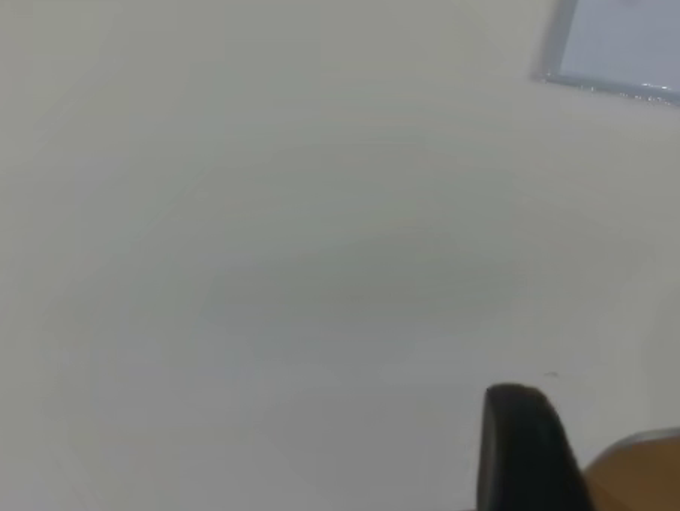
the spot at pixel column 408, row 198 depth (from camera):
538 mm.
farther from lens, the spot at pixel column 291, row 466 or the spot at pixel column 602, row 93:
The spot at pixel column 602, row 93.
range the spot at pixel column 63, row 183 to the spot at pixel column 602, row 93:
332 mm.
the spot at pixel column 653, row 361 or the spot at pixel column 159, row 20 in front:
The spot at pixel column 653, row 361.
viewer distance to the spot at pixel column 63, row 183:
565 mm.
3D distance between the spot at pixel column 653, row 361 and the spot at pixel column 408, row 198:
161 mm.
